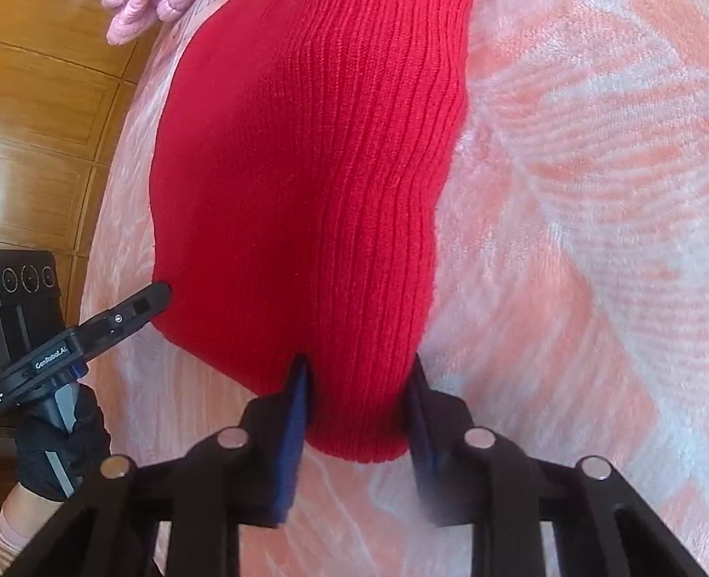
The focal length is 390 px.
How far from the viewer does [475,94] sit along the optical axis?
0.118m

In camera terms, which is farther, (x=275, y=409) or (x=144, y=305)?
(x=144, y=305)

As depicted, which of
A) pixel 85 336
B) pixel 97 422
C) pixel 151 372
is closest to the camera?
pixel 85 336

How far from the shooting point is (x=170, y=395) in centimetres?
26.8

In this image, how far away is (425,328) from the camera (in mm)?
124

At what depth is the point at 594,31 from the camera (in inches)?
3.46

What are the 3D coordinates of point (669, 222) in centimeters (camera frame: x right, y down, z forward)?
(8.0, -1.6, 7.5)

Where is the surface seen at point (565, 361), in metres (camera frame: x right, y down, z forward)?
(0.057, 0.020, 0.094)

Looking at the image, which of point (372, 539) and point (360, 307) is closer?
point (360, 307)

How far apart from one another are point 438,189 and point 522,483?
8.4 centimetres

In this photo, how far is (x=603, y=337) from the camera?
87mm

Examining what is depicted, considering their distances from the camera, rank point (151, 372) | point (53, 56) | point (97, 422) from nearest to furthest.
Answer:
point (97, 422), point (151, 372), point (53, 56)

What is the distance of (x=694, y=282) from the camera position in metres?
0.070

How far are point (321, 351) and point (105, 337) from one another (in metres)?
0.168

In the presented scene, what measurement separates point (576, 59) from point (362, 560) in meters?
0.199

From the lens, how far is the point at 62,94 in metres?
1.259

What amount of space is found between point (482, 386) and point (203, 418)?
0.187 meters

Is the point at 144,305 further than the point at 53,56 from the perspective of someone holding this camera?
No

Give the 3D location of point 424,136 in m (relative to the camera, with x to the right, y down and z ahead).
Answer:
(0.020, -0.044, 0.106)

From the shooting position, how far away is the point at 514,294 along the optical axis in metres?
0.105

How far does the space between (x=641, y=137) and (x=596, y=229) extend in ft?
0.099

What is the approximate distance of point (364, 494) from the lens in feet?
0.454

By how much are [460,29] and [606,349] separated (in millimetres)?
110
